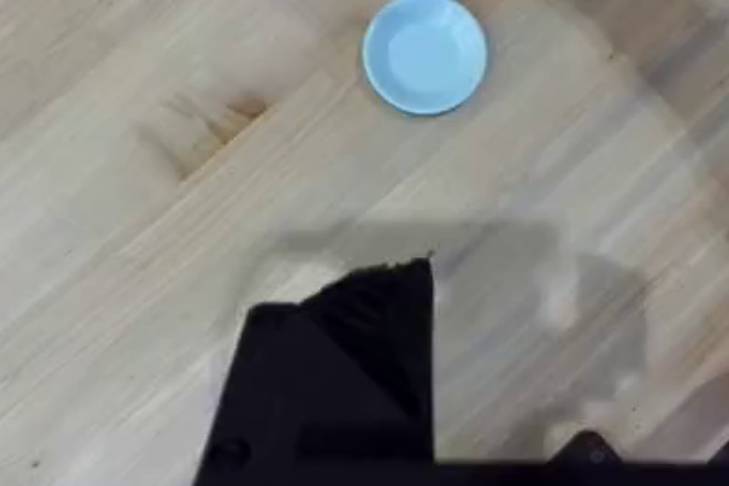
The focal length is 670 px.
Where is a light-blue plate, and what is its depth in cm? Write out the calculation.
Pixel: (426, 52)
Endpoints: (381, 10), (468, 97)
Apparent size = sqrt((468 - 381)**2 + (97 - 10)**2) = 123 px
True size ~ 7.9 cm
Depth = focal length * true size / apparent size = 670 * 7.9 / 123 = 43.0 cm
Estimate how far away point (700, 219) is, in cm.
44.6
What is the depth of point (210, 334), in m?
0.418
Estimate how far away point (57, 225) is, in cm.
41.6
